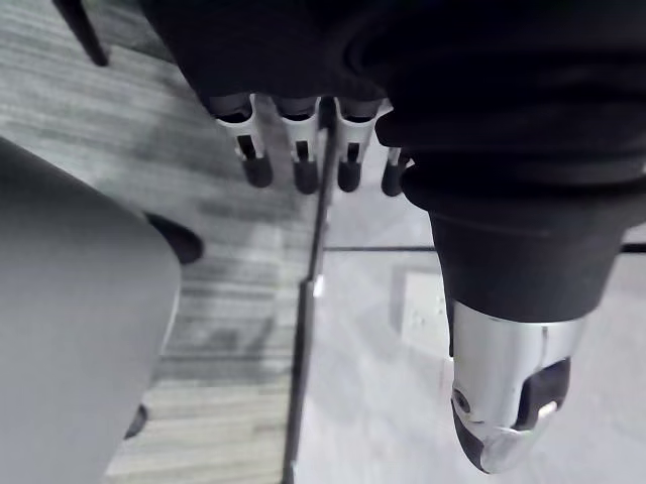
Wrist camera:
Which one is deeper in the image, pixel (413,389) or pixel (99,81)? Tell me briefly. -> pixel (99,81)
depth from camera for pixel (289,391)
In millimetres, please. No need to be exact. Tell me briefly. -> Pixel (289,391) sits about 676mm away.
In terms of distance from the camera, by what margin does pixel (316,396) exceed pixel (429,189)? In millimetres, please. No need to be exact. Tell me briefly. -> The gap is 518mm.
Please report the distance between the lens and pixel (41,91). In millimetres, please. No need to be exact. Tell me briefly. -> It's roughly 487mm from the lens.
Give an estimate of the distance between pixel (99,81) and pixel (429,189). In millimetres, please. No need to be exact. Tell me briefly. -> It's about 675mm.
What's the camera depth reading for pixel (245,57)? In millimetres, please. No need to be exact. Tell me briefly. -> About 76mm.
Estimate how far pixel (41,91) lies from pixel (245,57) in the physical scene. In millimetres, please. No need to be exact. Tell me briefly. -> Estimated: 643mm.
